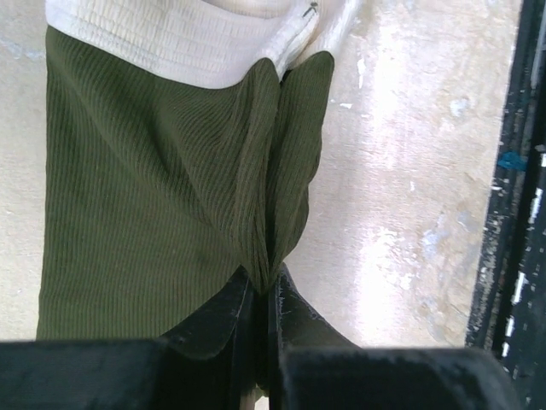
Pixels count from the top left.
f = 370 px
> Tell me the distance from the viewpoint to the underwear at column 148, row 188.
0.170 m
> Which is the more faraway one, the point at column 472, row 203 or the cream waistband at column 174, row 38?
The point at column 472, row 203
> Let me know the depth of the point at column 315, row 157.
0.142 m
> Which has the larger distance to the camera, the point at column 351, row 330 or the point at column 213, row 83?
The point at column 351, row 330
